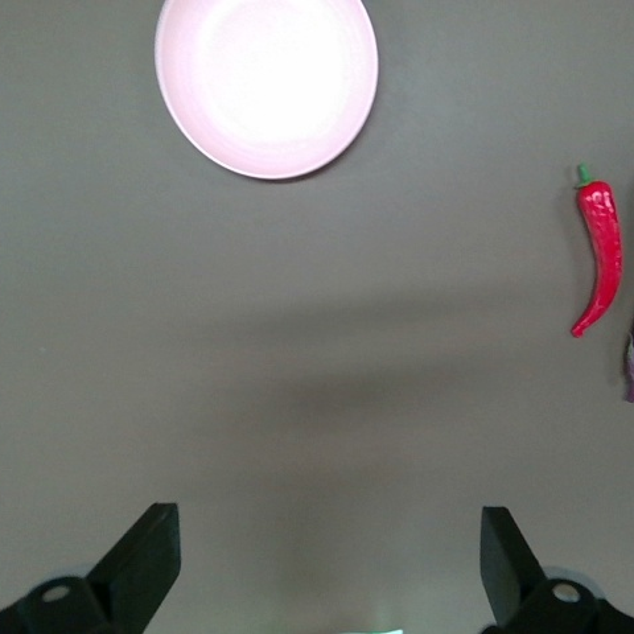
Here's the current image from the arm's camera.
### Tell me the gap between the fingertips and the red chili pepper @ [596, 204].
44.2 centimetres

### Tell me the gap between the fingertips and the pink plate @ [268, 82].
43.1 centimetres

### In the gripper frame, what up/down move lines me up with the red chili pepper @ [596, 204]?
up: 14.8 centimetres

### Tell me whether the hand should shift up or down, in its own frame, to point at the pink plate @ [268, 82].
up

